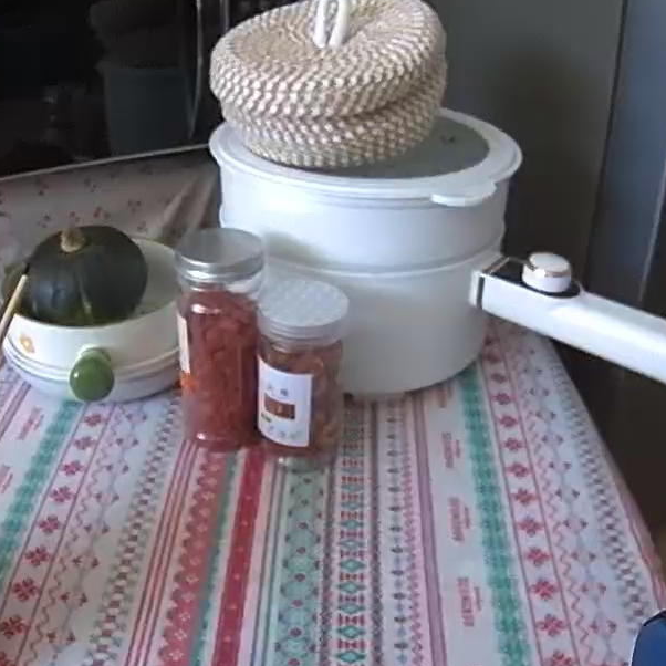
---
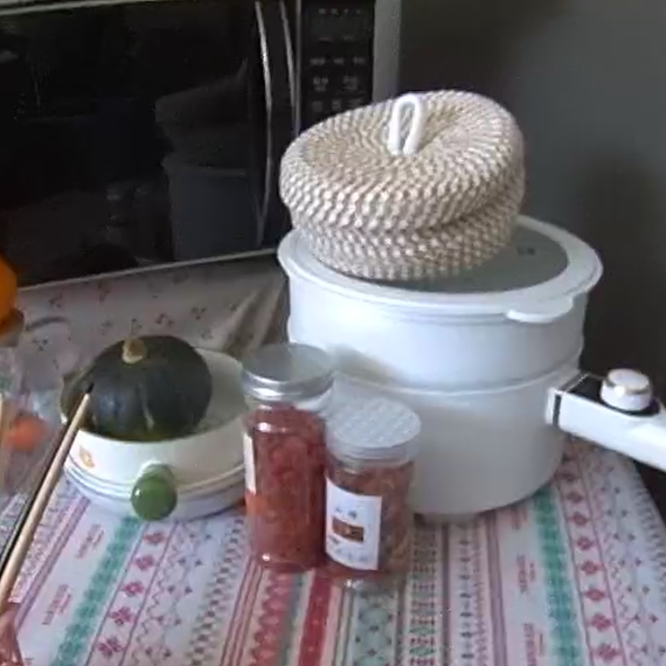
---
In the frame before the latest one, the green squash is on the left.
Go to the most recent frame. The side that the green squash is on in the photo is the left.
